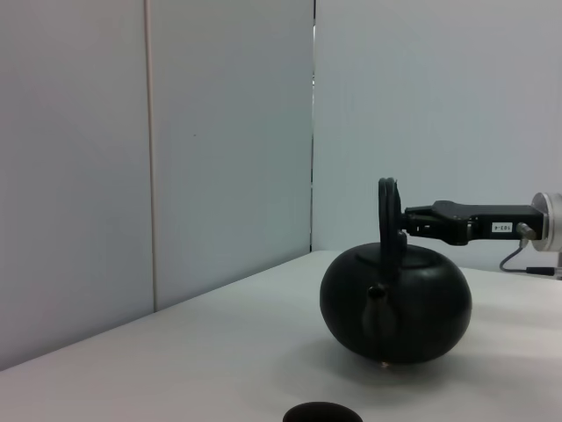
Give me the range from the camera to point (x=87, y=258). From where the picture was taken, point (x=87, y=258) is about 21.8 inches away.
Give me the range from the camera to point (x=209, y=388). From where the picture was taken, point (x=209, y=388) is about 17.6 inches away.
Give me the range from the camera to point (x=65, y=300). From where the picture was taken, point (x=65, y=300) is about 21.1 inches away.
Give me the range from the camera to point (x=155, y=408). From where the picture was taken, point (x=155, y=408) is about 16.3 inches away.
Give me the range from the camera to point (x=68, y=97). From where the picture was taken, point (x=68, y=97) is about 20.3 inches away.
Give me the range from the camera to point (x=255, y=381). From where the picture was taken, point (x=255, y=381) is about 18.0 inches away.
